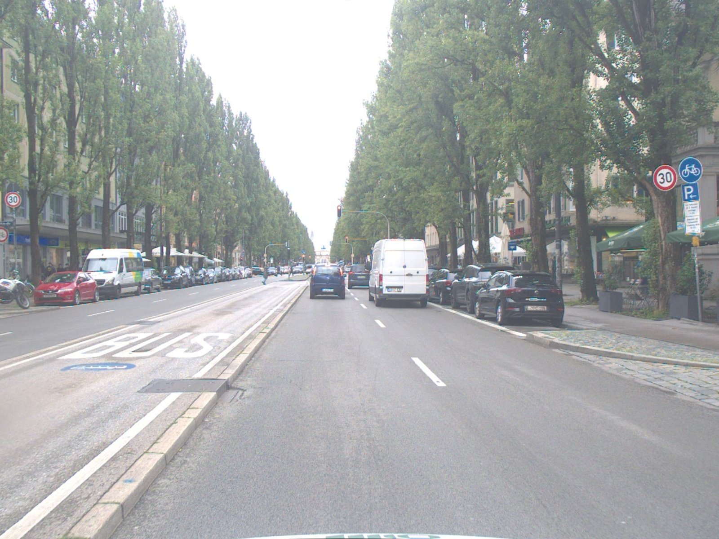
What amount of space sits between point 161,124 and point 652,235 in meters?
49.0

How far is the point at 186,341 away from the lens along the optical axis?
45.0 feet

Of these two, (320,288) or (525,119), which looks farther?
(320,288)

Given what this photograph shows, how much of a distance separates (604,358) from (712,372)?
224 cm

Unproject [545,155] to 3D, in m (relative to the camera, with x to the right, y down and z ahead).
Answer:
(7.34, -4.28, 28.73)

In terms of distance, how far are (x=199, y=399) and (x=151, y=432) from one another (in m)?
1.46

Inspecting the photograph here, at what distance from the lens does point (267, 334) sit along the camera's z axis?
49.8ft

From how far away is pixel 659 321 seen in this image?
1825 cm

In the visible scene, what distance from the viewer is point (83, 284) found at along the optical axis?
1281 inches

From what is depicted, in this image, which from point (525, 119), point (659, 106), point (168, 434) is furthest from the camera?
point (525, 119)

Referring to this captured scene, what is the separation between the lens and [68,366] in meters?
10.3

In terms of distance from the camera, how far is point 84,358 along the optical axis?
36.7 feet

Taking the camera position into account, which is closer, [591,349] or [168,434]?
[168,434]

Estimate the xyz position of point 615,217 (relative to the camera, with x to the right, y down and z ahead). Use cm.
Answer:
(1582, -305, 4512)

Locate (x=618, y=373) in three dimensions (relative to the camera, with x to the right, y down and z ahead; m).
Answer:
(3.71, 1.42, 10.51)

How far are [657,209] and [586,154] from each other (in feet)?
10.5

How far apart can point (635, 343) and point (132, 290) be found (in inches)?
1247

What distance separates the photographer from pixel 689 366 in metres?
10.8

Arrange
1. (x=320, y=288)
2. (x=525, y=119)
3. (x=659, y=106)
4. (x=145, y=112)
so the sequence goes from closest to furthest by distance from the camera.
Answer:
(x=659, y=106), (x=525, y=119), (x=320, y=288), (x=145, y=112)

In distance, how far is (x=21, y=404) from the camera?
735cm

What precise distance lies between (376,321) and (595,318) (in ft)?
20.4

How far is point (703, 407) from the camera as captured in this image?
26.8ft

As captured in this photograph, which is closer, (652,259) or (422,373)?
(422,373)
